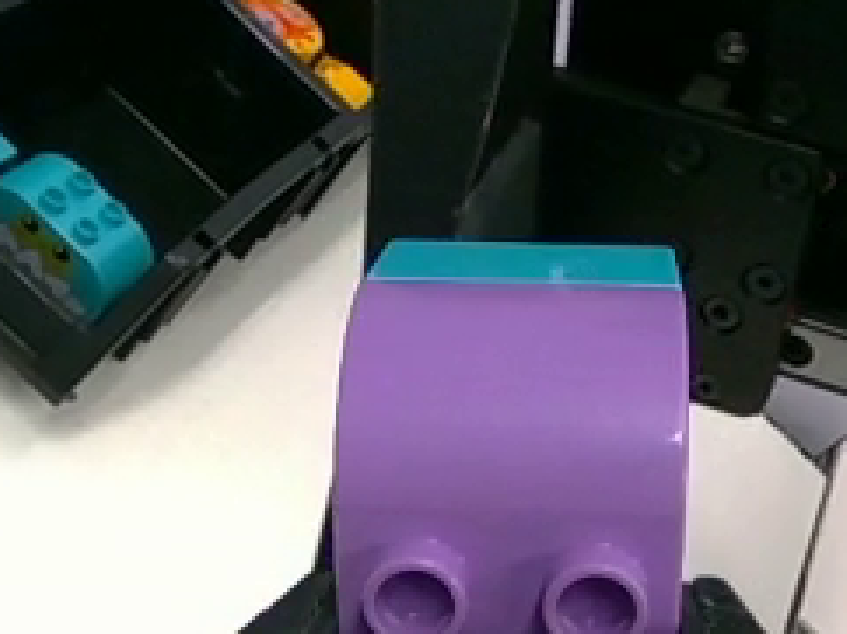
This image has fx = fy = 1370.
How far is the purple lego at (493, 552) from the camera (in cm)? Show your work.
Real span ≈ 3.0 cm
Edges: (337, 548), (680, 557)
Apparent span = sqrt((680 - 337)^2 + (557 - 548)^2) = 343 px
Depth = focal length * real span / apparent span = 1370 * 3.0 / 343 = 12.0 cm
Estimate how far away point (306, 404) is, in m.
0.588
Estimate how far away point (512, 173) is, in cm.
17.8
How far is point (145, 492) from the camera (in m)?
0.511
